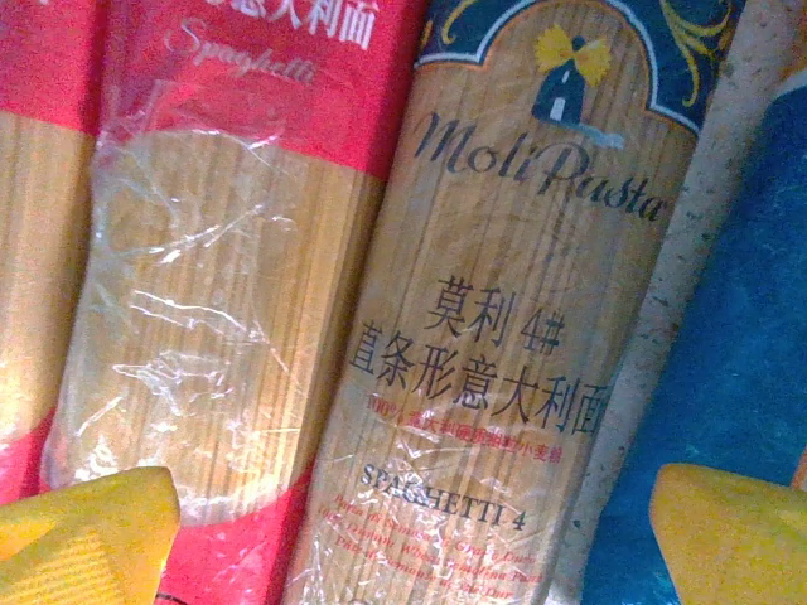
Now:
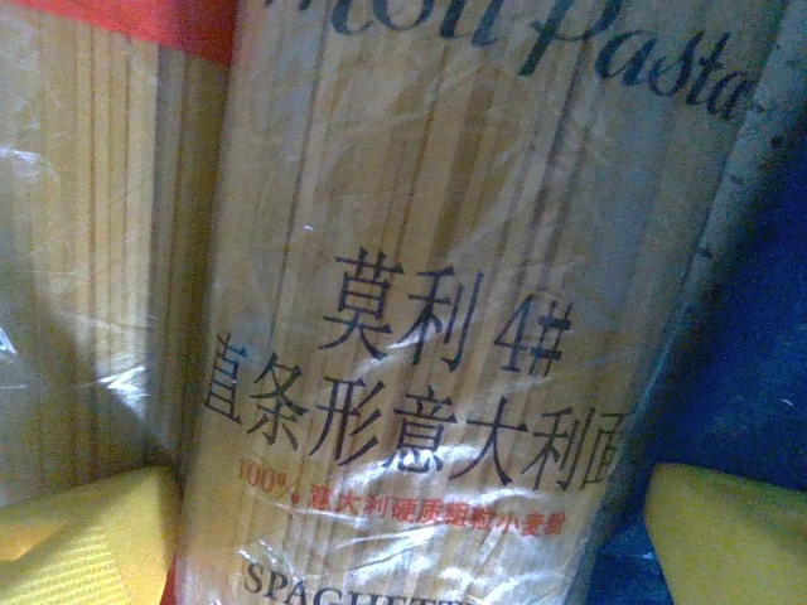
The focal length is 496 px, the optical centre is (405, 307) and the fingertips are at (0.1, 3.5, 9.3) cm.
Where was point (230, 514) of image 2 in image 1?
[357, 432]
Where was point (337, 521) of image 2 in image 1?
[423, 436]
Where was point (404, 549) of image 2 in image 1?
[461, 460]
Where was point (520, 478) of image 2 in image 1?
[534, 419]
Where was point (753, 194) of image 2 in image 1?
[695, 266]
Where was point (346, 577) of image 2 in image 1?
[424, 476]
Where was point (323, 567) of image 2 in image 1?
[411, 467]
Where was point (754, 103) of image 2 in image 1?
[688, 214]
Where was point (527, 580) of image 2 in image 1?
[537, 493]
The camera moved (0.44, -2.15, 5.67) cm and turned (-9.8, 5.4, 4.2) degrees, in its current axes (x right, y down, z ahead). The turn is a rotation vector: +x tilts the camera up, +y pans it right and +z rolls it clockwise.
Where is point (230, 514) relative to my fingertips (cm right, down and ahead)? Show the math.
Same point in image 1: (357, 432)
Lens distortion: small
With the camera's turn undone = (357, 432) rotated by (9.8, -5.4, -4.2) degrees = (317, 351)
Parallax in y = 351 - 514 = -163 px
Pixels from centre = 351 - 307 = 44 px
Depth = (focal length * move down - pixels from centre * move ahead) / parallax = (496 * (-2.15) - 44 * 5.67) / (-163) = (-1066.4 - 249.48) / (-163) = -1315.88 / (-163) = 8.1 cm
Right of the camera = (x - centre x) * depth / focal length = (230 - 405) * 8.1 / 496 = -2.9 cm
Down from the camera = (y - centre y) * depth / focal length = (514 - 307) * 8.1 / 496 = 3.4 cm
From the fingertips = (right, down, depth) - fingertips = (-2.9, 3.4, 8.1) - (0.1, 3.5, 9.3) = (-3.0, -0.1, -1.2) cm
If I closed now, would that point be between the fingertips? maybe
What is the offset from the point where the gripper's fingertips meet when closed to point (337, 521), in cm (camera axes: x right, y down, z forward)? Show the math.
Same point in image 1: (423, 436)
Lens distortion: small
With the camera's turn undone = (423, 436) rotated by (9.8, -5.4, -4.2) degrees = (382, 349)
Parallax in y = 349 - 521 = -172 px
Pixels from centre = 349 - 307 = 42 px
Depth = (focal length * move down - pixels from centre * move ahead) / parallax = (496 * (-2.15) - 42 * 5.67) / (-172) = (-1066.4 - 238.14) / (-172) = -1304.54 / (-172) = 7.6 cm
Right of the camera = (x - centre x) * depth / focal length = (337 - 405) * 7.6 / 496 = -1.0 cm
Down from the camera = (y - centre y) * depth / focal length = (521 - 307) * 7.6 / 496 = 3.3 cm
From the fingertips = (right, down, depth) - fingertips = (-1.0, 3.3, 7.6) - (0.1, 3.5, 9.3) = (-1.1, -0.2, -1.7) cm
If I closed now, would that point be between the fingertips? yes
